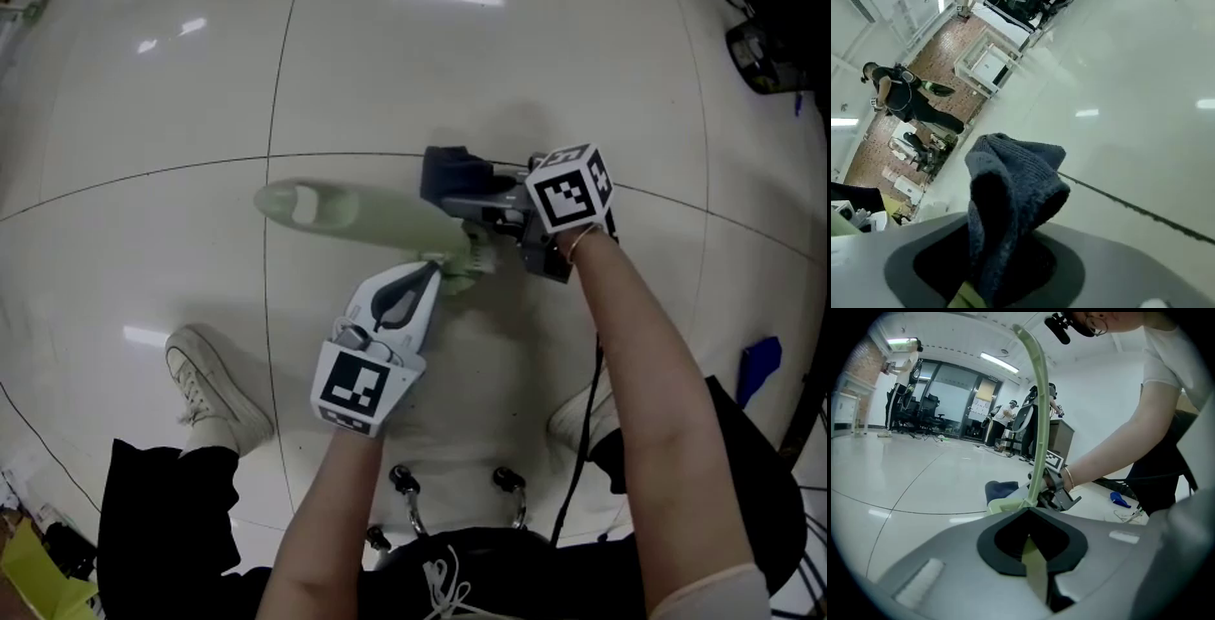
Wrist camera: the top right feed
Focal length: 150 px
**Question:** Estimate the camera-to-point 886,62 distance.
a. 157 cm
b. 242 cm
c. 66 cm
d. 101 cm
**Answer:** b. 242 cm

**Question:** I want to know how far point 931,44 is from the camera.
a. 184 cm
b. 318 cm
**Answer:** b. 318 cm

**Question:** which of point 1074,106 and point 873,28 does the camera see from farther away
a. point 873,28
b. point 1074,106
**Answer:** a. point 873,28

